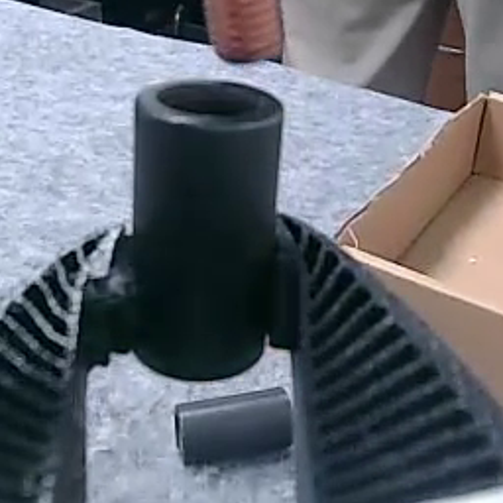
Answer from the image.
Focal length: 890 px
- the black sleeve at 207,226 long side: 42 millimeters.
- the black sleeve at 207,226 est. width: 20 millimeters.
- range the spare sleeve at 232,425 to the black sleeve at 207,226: 158 millimeters.
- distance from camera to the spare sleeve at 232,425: 260 millimeters.
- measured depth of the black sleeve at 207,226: 120 millimeters.
